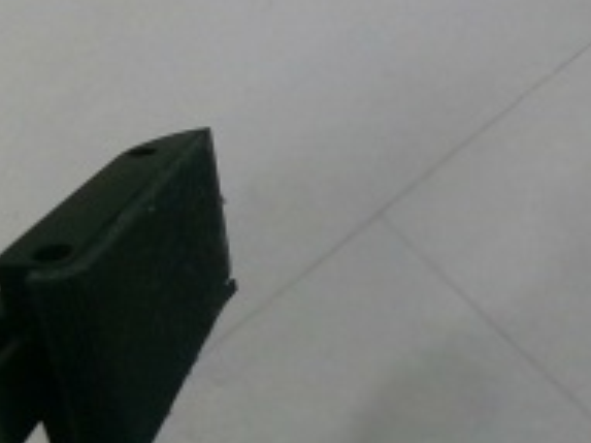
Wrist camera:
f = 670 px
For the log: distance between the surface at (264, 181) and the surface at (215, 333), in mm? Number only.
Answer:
43
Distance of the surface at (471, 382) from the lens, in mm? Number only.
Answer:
142
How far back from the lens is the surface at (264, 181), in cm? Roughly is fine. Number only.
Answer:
18
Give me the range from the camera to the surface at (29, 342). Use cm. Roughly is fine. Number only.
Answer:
8
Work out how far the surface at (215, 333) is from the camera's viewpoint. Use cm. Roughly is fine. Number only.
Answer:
16
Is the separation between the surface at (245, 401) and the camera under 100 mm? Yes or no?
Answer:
no
